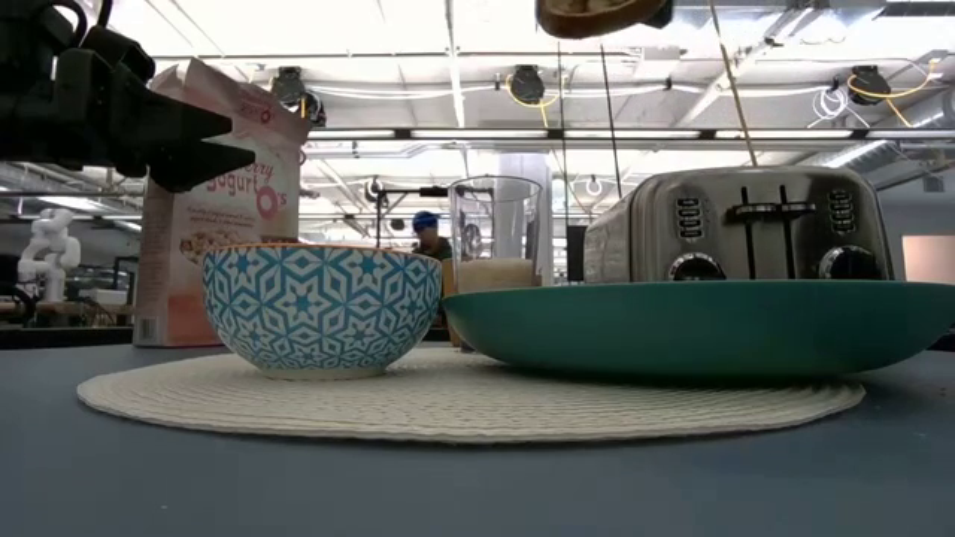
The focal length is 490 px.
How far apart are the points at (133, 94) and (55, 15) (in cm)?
14.4
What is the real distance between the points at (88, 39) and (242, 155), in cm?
13.9
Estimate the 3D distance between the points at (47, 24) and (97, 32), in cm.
5.2
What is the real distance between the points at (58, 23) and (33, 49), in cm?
4.0
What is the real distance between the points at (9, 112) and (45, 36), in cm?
7.8
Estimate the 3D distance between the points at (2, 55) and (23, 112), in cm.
5.0
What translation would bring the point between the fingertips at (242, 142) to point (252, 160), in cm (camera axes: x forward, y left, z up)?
3.8, 0.8, -0.7
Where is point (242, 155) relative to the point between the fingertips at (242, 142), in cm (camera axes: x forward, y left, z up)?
3.6, 1.8, -0.3
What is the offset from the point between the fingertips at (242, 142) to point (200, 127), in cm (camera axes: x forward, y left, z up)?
-5.1, 0.8, -0.2
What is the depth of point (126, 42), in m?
0.397
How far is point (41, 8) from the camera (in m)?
0.400
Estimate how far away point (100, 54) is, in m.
0.339
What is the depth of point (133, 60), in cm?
41.3
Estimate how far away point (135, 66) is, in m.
0.418
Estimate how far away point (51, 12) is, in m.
0.408
